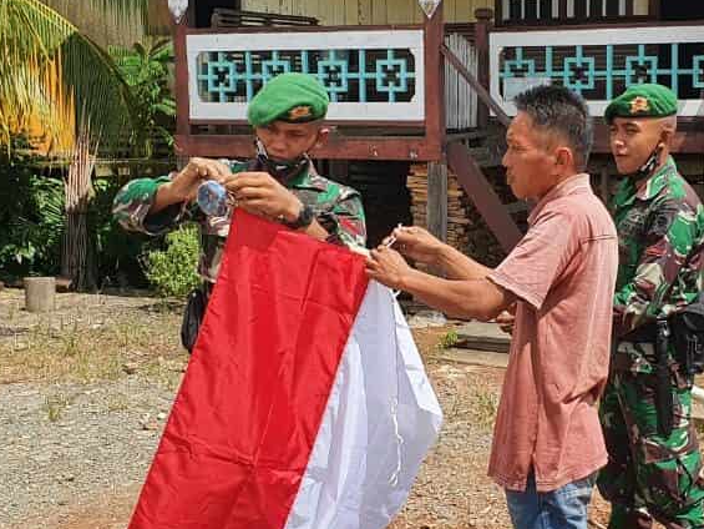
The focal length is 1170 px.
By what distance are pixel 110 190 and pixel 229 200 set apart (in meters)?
10.0

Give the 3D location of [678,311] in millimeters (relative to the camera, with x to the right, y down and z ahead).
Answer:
(1036, 151, 3624)

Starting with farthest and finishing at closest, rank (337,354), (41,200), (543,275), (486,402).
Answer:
(41,200), (486,402), (337,354), (543,275)

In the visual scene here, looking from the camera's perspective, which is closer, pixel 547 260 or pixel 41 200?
pixel 547 260

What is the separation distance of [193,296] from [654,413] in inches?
61.2

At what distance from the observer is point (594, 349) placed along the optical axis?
303cm

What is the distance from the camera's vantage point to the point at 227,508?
3444 millimetres

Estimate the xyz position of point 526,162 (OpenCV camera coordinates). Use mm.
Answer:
(454, -265, 3011)

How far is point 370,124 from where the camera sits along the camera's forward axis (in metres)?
10.7

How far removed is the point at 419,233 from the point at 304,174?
0.80 metres

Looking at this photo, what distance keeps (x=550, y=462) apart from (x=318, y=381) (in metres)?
0.78

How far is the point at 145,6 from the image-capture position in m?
13.0

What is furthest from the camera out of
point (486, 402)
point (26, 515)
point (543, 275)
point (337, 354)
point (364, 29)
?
point (364, 29)

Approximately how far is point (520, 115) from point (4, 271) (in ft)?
37.0

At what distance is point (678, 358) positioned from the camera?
3.65 m

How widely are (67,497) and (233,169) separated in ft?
7.62

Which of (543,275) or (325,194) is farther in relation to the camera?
(325,194)

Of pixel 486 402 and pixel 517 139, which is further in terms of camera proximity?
pixel 486 402

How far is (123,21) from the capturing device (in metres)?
15.0

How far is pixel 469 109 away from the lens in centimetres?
1094

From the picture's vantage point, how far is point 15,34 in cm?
1154

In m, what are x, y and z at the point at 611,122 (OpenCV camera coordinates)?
(0.85, -0.47, 3.77)

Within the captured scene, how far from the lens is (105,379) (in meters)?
8.23
